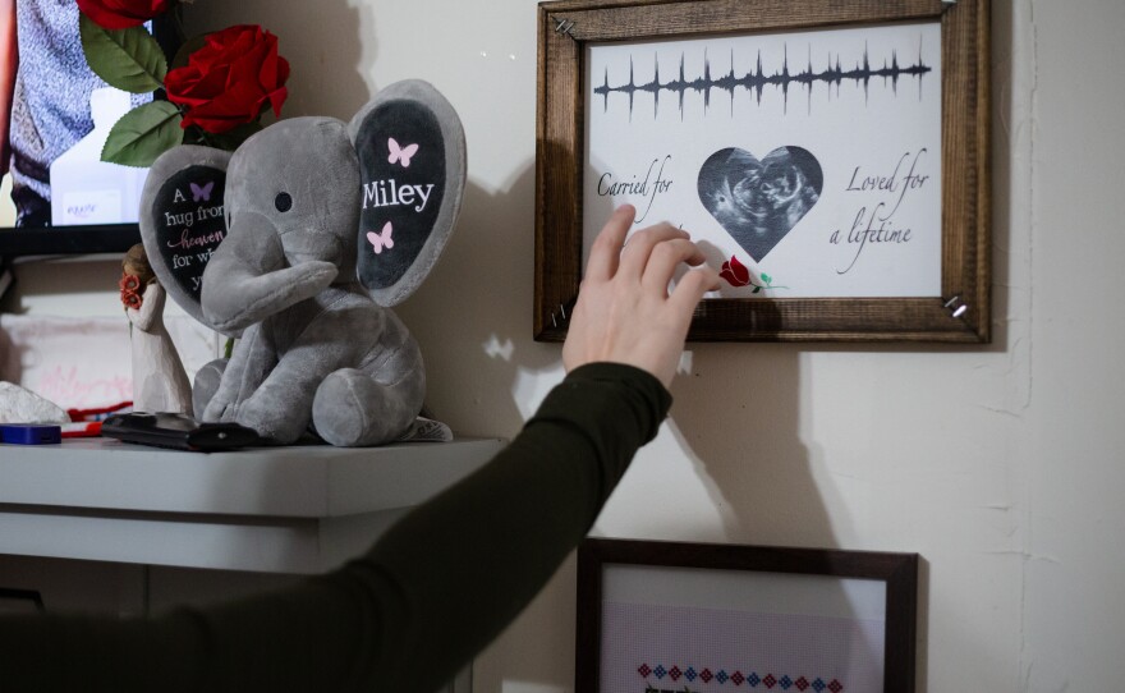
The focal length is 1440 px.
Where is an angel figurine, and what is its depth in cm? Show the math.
Pixel: (151, 340)
Opposite edges: (132, 247), (168, 412)
Size in the image = √((168 - 132)² + (412 - 247)²) = 169 px
True size ≈ 12.5 cm
Depth = focal length · true size / size in the image = 1440 · 12.5 / 169 = 106.5 cm
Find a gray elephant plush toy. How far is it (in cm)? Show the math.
Pixel: (312, 262)
Opposite edges: (258, 434), (381, 91)
Size in the image = √((381 - 258)² + (434 - 91)²) = 364 px
True size ≈ 24.0 cm
Depth = focal length · true size / size in the image = 1440 · 24.0 / 364 = 94.9 cm
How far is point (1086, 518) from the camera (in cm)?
95.9
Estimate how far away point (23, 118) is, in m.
1.16
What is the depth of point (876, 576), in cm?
98.0
